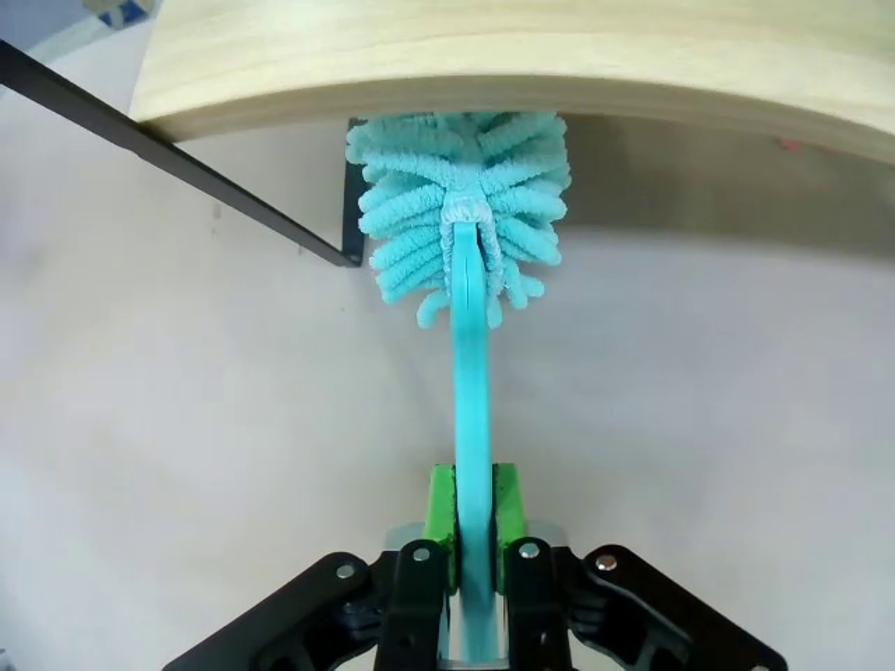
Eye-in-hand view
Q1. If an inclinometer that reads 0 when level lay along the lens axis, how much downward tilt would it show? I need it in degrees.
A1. 82

